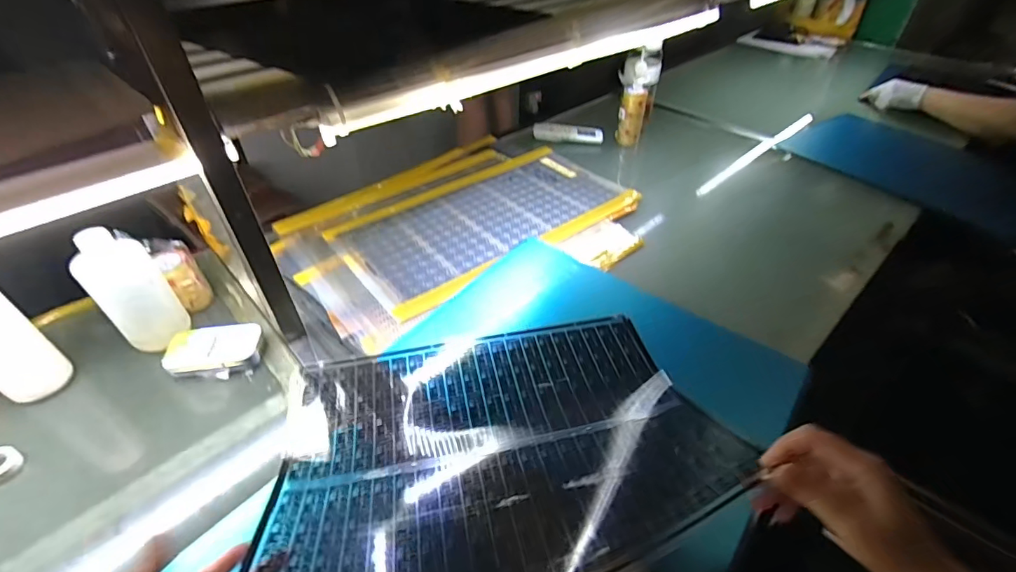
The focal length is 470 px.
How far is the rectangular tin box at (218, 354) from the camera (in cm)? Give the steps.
Opposite edges: (160, 360), (261, 350)
Real size ~ 13.2 cm
Size in the image = sqrt((261 - 160)**2 + (360 - 350)**2) = 101 px
Depth = focal length * real size / size in the image = 470 * 13.2 / 101 = 61.4 cm
